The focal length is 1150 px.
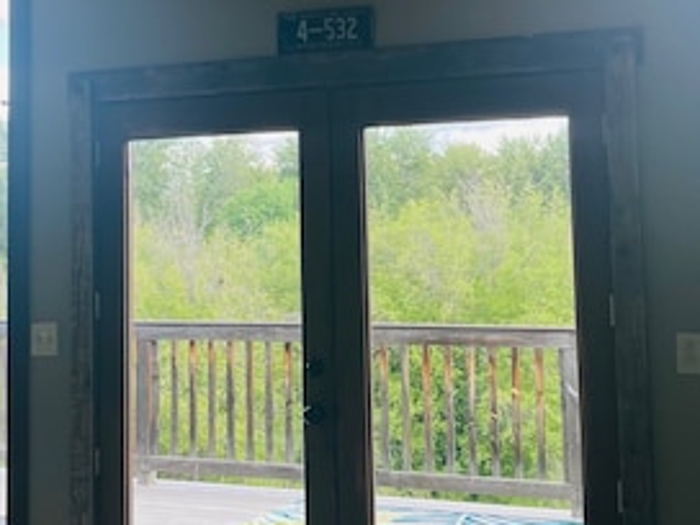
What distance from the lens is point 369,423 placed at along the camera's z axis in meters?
3.78

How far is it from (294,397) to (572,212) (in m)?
1.10

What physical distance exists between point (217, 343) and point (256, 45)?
1026 millimetres

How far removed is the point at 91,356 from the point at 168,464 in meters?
0.46

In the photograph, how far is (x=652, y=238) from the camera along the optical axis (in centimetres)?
346

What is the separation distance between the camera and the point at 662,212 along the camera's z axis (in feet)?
11.3

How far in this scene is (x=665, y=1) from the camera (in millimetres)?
3427

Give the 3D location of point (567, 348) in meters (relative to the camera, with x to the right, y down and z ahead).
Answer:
(0.66, 0.26, 3.60)

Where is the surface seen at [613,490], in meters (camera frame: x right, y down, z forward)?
(0.77, 0.66, 3.52)

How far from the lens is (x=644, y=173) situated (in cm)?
346

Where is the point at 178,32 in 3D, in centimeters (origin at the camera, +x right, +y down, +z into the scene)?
(-60, -81, 396)

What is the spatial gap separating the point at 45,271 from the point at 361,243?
1.20m

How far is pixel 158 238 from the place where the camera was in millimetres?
4040

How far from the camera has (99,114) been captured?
13.3 feet

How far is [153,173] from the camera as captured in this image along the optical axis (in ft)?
13.2

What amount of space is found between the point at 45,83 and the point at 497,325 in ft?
6.09

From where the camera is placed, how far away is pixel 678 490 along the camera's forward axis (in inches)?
137

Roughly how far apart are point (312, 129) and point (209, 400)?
38.9 inches
